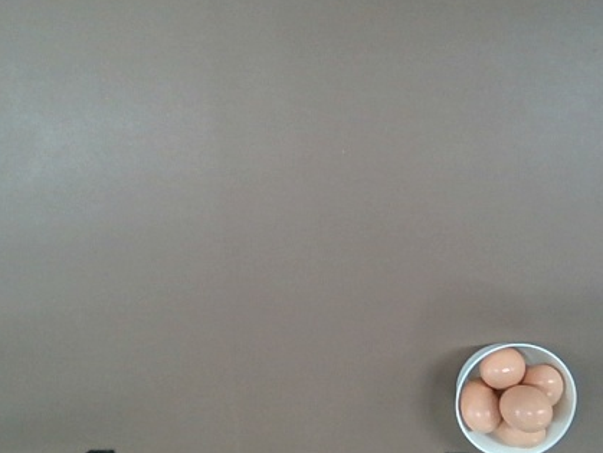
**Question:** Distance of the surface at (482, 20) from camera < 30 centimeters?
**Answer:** No.

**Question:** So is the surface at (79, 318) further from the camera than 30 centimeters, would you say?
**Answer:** Yes.

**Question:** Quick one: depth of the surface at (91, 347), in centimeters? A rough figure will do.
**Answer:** Roughly 58 centimeters from the viewpoint.

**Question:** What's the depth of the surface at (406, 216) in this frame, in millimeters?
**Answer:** Somewhere near 561 millimeters.

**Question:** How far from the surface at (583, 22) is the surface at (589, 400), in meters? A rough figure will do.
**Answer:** Roughly 0.38 meters in a straight line.

